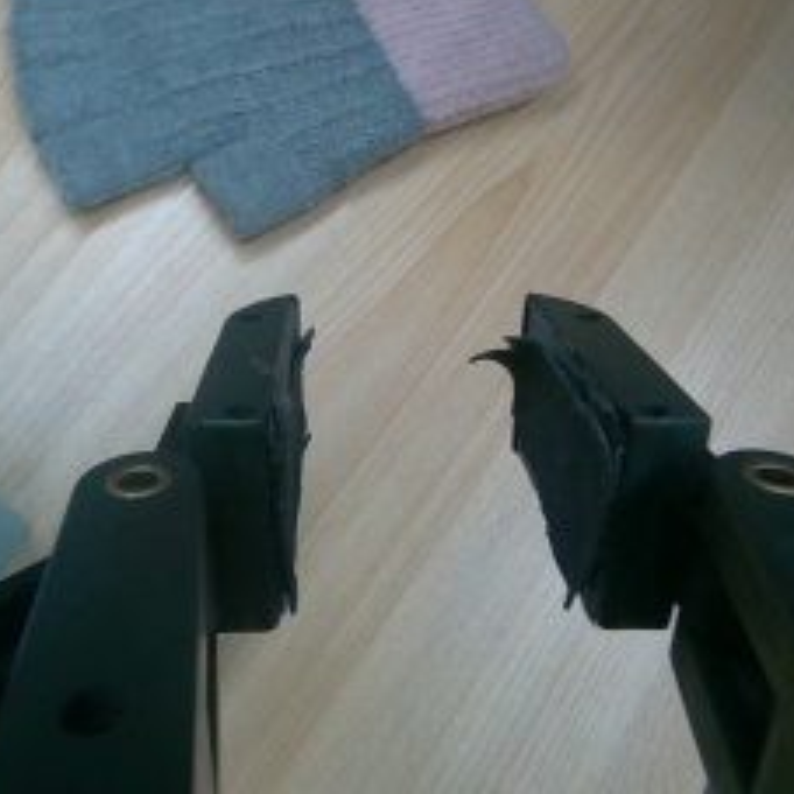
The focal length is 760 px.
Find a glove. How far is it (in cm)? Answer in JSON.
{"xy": [250, 68], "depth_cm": 22.5}
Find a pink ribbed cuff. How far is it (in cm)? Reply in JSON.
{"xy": [470, 40], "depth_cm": 22.7}
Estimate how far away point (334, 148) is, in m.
0.220
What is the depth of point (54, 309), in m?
0.203
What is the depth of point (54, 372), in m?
0.197
